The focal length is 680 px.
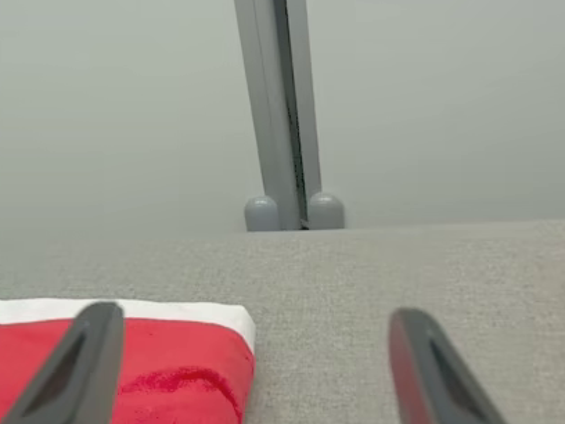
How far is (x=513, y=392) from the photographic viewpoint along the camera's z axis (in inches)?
11.34

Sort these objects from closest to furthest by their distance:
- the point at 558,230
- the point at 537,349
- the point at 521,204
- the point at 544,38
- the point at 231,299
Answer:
the point at 537,349
the point at 231,299
the point at 558,230
the point at 544,38
the point at 521,204

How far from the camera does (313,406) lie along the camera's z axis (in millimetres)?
293

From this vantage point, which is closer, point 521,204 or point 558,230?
point 558,230

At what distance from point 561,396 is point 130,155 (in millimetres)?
557

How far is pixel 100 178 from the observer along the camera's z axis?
762mm

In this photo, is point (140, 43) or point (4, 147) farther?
point (4, 147)

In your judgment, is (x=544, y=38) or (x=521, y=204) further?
(x=521, y=204)

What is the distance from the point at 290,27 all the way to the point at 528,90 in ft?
0.759

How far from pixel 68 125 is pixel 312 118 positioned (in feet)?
0.859

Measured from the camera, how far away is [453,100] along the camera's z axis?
67.2 cm

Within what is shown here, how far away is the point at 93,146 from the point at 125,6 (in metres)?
0.157

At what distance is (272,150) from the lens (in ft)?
2.371

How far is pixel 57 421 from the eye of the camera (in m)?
0.077

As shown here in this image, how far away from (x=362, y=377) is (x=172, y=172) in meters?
0.481

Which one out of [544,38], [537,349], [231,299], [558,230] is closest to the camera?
[537,349]

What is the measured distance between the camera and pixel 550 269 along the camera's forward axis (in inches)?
14.79

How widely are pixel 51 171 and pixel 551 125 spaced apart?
528mm

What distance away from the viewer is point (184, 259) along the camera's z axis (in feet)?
1.418

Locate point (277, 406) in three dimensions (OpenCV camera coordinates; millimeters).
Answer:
(-3, 87, 296)

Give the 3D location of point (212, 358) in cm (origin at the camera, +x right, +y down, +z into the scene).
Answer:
(-2.9, 5.9, 27.2)

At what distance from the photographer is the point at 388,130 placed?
0.696 meters

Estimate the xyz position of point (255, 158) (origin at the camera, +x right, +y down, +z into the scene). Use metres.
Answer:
(-0.030, -0.056, 0.724)
